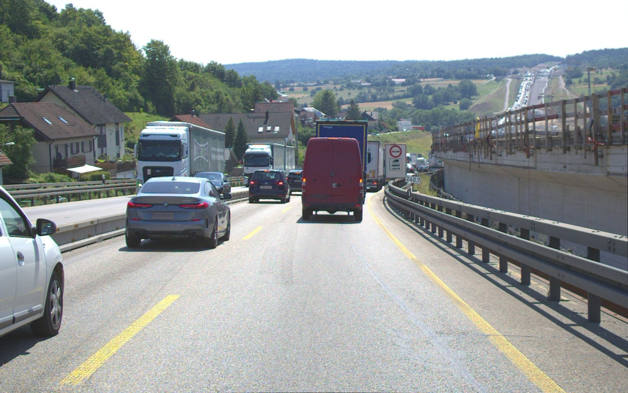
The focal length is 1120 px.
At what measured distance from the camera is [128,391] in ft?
25.7

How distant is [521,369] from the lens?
8.96 meters

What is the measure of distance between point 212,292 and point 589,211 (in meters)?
26.8

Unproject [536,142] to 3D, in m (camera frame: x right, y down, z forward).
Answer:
(8.35, -1.85, 41.58)

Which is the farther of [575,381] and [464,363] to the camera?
[464,363]

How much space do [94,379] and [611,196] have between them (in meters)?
29.6

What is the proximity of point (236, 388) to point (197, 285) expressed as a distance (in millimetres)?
7331

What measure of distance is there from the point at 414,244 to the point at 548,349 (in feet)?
48.8

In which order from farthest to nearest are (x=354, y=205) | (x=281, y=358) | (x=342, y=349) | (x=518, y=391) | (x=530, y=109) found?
(x=530, y=109), (x=354, y=205), (x=342, y=349), (x=281, y=358), (x=518, y=391)

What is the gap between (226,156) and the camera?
241 ft

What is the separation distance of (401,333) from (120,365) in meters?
3.20

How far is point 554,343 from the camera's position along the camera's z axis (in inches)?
409

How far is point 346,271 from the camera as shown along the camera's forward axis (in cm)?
1772

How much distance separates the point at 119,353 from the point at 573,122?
28.1 meters

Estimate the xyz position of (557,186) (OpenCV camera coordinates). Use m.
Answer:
(9.72, -0.24, 44.25)

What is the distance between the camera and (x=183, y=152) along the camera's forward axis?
64.4 meters

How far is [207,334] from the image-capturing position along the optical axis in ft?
34.9

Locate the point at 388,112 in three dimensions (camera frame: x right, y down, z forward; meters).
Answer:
(4.45, -4.58, 65.00)

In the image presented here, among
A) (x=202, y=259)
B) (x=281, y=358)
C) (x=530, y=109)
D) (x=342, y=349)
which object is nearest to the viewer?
(x=281, y=358)

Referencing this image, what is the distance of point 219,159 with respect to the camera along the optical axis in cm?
7099

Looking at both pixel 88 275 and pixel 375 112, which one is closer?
pixel 88 275

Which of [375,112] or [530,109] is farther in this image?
[375,112]

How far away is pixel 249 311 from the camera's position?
1256 centimetres
